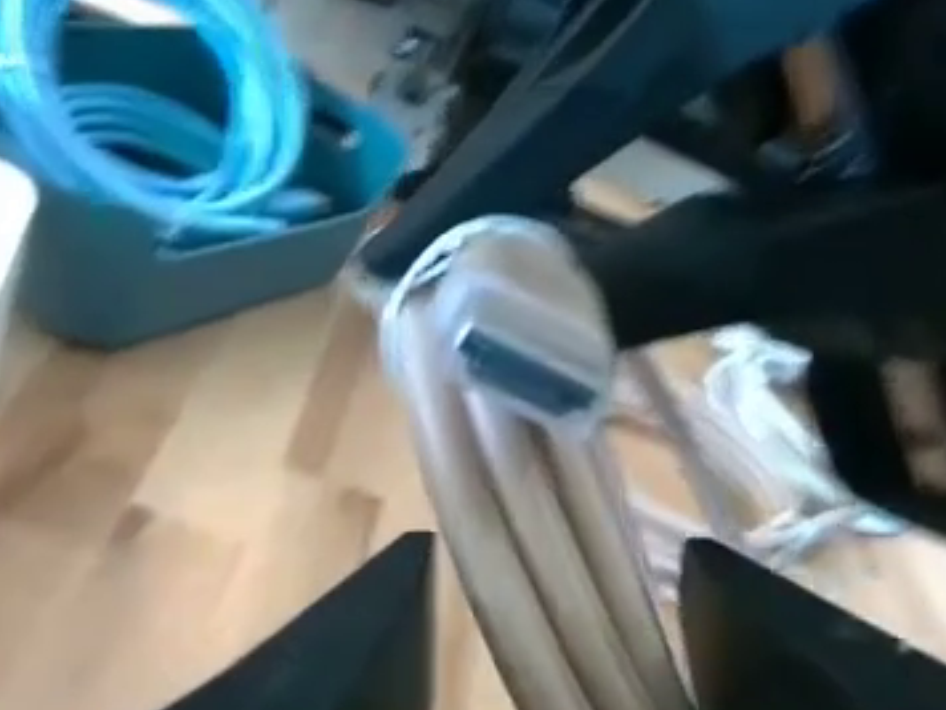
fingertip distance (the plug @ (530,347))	3.3 cm
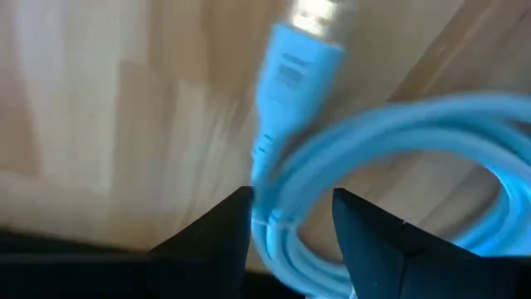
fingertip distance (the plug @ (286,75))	5.0 cm
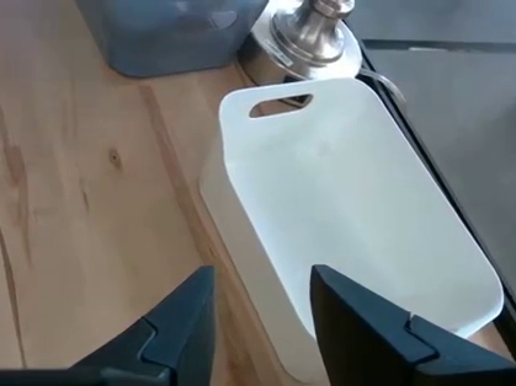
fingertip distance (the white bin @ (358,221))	25.1 cm
